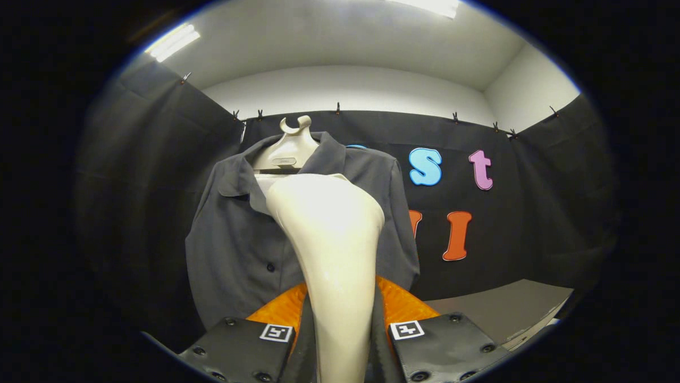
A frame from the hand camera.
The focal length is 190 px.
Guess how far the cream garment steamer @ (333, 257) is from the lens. Around 104 millimeters.
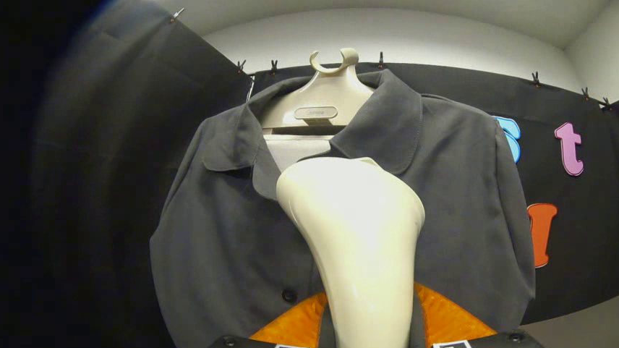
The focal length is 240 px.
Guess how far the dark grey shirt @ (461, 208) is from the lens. Around 167 millimeters.
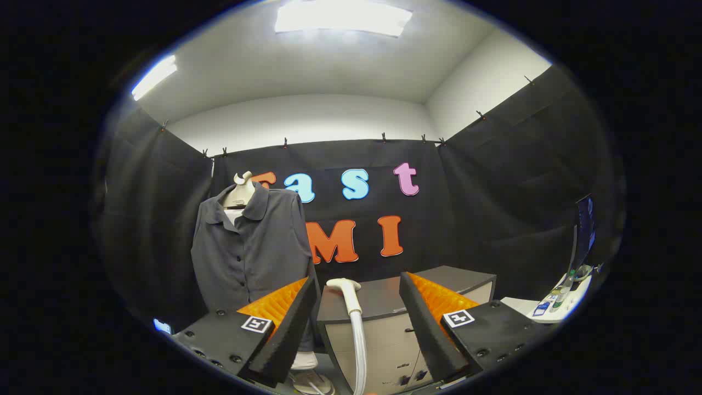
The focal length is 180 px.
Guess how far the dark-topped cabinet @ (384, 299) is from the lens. Around 441 millimeters.
